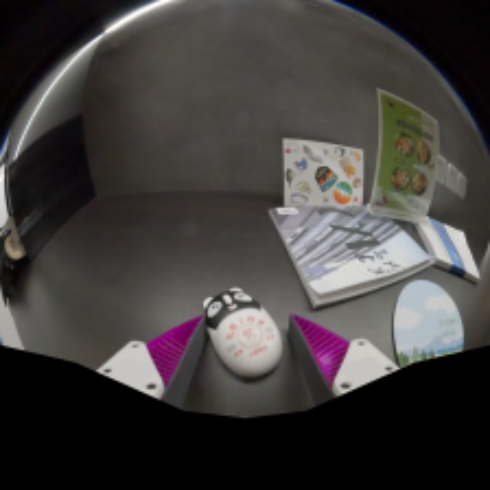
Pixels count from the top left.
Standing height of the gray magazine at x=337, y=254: 27 mm.
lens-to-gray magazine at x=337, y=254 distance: 270 mm.
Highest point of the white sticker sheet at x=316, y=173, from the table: 139 mm.
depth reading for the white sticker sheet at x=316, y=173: 384 mm.
